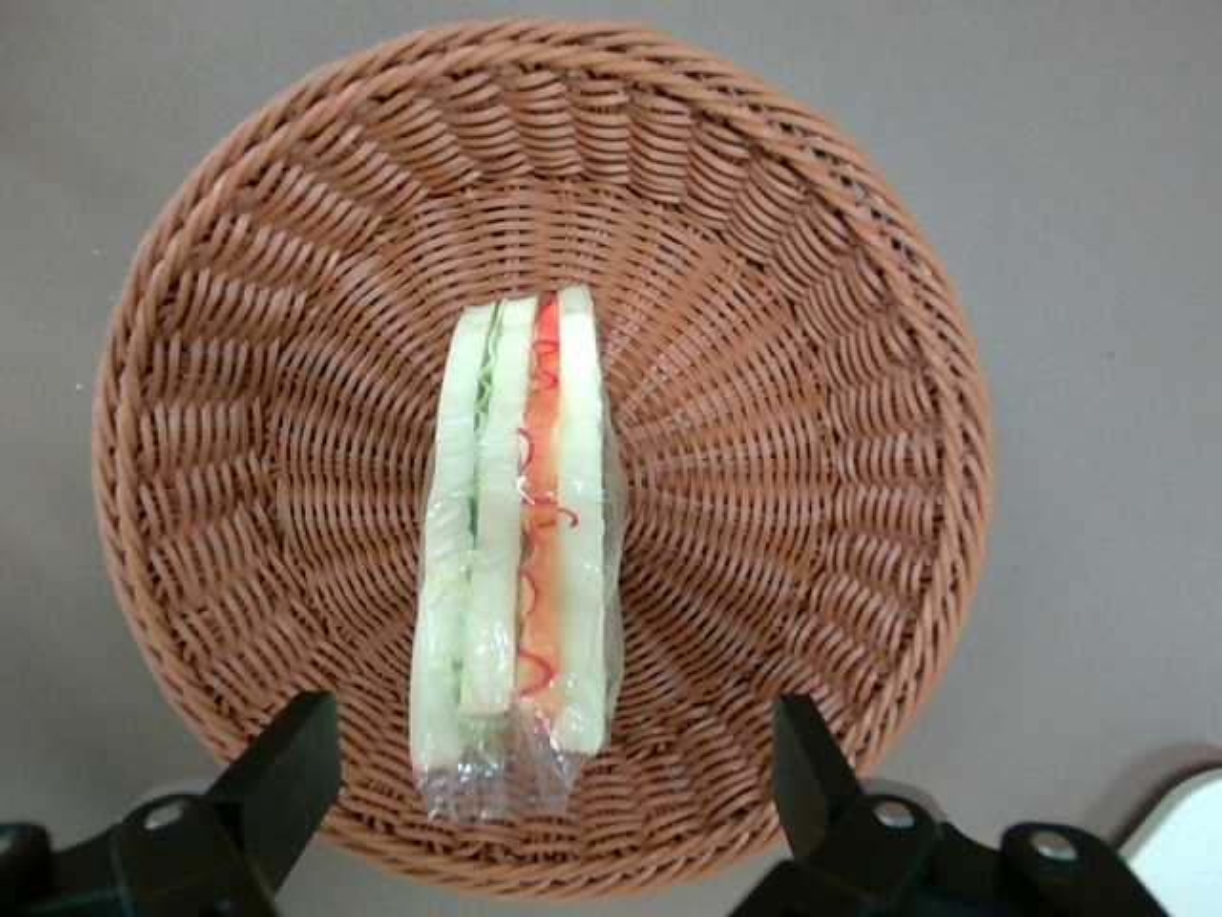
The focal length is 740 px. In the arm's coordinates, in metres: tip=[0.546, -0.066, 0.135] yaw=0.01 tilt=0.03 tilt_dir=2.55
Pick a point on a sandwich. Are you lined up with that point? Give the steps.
Sandwich: pixel (514, 574)
Spot straight below the gripper: (568, 669)
Offset right in the image ≈ -0.014 m
Offset up in the image ≈ 0.020 m
Image right, in the arm's axes = (cos(yaw), sin(yaw)) = (cos(0.01), sin(0.01)) = (1.000, 0.010)
Image up, in the arm's axes = (-sin(yaw), cos(yaw)) = (-0.010, 1.000)
Move = offset right × image right + offset up × image up = -0.014 × (1.000, 0.010) + 0.020 × (-0.010, 1.000) = (-0.014, 0.020) m
Target = tip + move = (0.546, -0.066) + (-0.014, 0.020) = (0.532, -0.046) m
Distance to move = √((-0.014)² + 0.020²) = 0.024 m
Lined up (within 0.02 m)? 0.024 ≥ 0.02, so no
